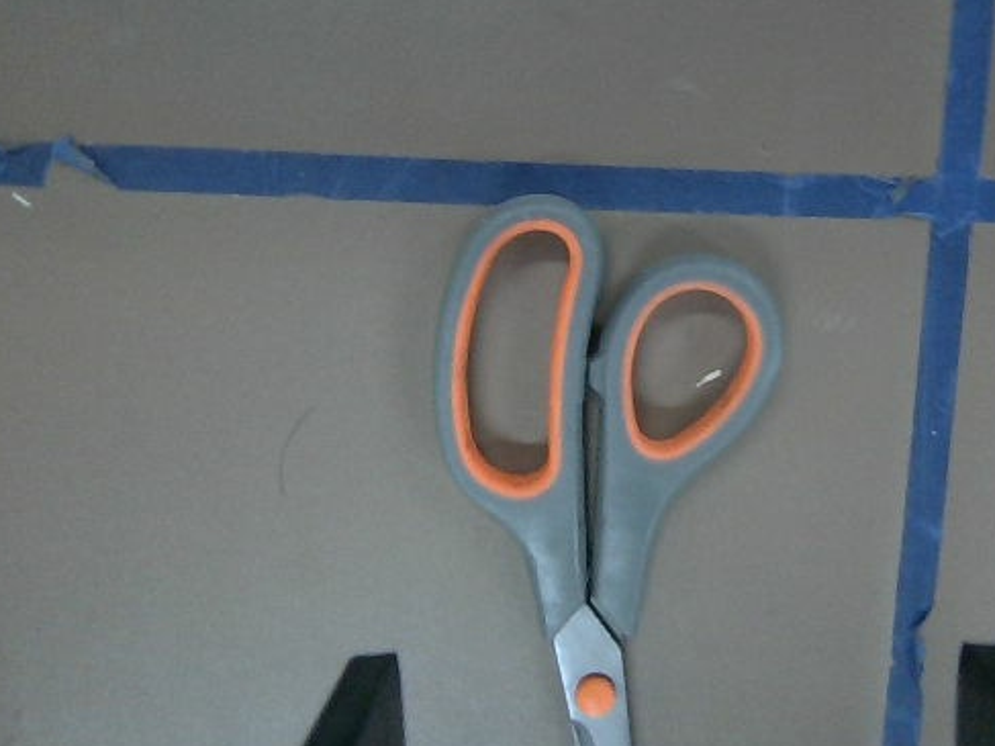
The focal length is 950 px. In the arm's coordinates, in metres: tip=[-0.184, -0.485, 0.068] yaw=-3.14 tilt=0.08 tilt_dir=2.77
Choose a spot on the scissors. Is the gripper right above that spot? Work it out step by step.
Scissors: pixel (591, 589)
Going straight down, the gripper lands at: (633, 538)
Error right in the picture ≈ -0.010 m
Error up in the picture ≈ -0.014 m
Picture right, in the arm's axes = (cos(yaw), sin(yaw)) = (cos(-3.14), sin(-3.14)) = (-1.000, -0.002)
Picture up, in the arm's axes = (-sin(yaw), cos(yaw)) = (0.002, -1.000)
Move = error right × picture right + error up × picture up = -0.010 × (-1.000, -0.002) + (-0.014) × (0.002, -1.000) = (0.010, 0.014) m
New position = tip + move = (-0.184, -0.485) + (0.010, 0.014) = (-0.174, -0.471) m
Distance to move = √(0.010² + 0.014²) = 0.017 m
Lined up (within 0.02 m)? 0.017 < 0.02, so yes
